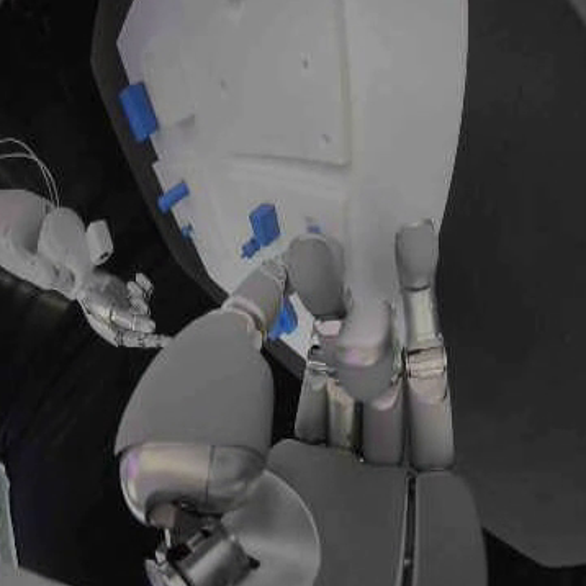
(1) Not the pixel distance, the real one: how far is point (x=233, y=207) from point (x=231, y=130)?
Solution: about 8.1cm
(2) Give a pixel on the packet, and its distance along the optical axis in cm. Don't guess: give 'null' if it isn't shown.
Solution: null
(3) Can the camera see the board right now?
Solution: yep
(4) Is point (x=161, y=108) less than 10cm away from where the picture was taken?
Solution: nope
